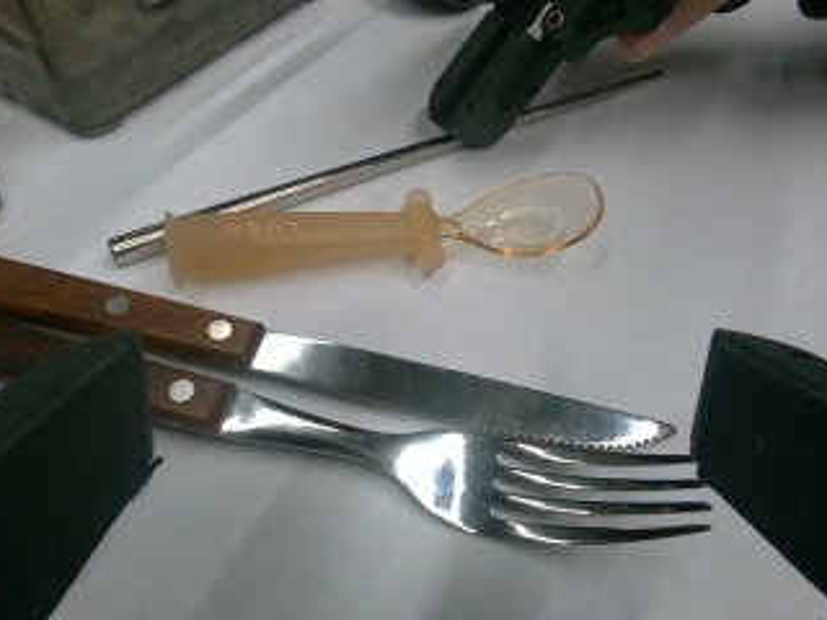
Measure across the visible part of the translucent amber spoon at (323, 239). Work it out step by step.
Real span ≈ 14.2 cm
Endpoints: (169, 256), (604, 210)
Span in the image = √((604 − 169)² + (256 − 210)²) = 437 px
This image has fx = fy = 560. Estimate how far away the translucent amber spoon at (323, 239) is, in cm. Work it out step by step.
Depth = focal length × real span / span in the image = 560 × 14.2 / 437 = 18.2 cm
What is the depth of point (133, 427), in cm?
7.5
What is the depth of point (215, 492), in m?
0.125
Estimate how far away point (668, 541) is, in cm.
12.5
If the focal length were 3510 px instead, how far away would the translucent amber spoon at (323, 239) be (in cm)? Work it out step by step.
Depth = focal length × real span / span in the image = 3510 × 14.2 / 437 = 114.1 cm
